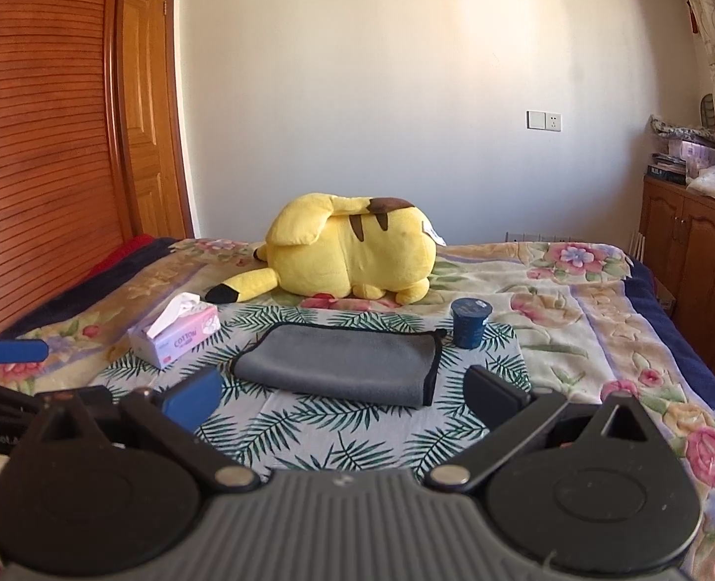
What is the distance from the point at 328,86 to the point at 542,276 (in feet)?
4.49

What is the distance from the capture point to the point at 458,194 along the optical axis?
66.39 inches

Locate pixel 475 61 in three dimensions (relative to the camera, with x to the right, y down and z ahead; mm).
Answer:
(557, -1059, 1396)

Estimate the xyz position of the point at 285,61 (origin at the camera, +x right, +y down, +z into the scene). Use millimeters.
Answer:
(-359, -1169, 1584)

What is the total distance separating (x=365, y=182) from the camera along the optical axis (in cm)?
177.5

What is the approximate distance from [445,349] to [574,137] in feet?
4.83

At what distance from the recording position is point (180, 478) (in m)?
0.05

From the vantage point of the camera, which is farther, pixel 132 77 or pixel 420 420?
pixel 132 77

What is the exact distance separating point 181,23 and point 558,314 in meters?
2.37

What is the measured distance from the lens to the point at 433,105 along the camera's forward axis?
1.54 metres

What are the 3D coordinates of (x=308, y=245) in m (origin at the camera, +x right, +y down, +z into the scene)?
(-0.106, -0.098, 0.785)

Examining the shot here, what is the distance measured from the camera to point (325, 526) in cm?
4.6

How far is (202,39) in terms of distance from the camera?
1.59 meters

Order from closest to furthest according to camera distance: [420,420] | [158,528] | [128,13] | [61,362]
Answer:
[158,528], [420,420], [61,362], [128,13]

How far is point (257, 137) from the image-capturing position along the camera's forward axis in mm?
1794

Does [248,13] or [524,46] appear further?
[248,13]

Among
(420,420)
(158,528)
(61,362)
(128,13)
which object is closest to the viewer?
(158,528)

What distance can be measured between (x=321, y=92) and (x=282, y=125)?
27.2 cm

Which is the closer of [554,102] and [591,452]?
[591,452]

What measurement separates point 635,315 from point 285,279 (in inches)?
31.90

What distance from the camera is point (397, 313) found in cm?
75.8

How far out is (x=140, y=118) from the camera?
1.50m

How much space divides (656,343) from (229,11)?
230.4cm
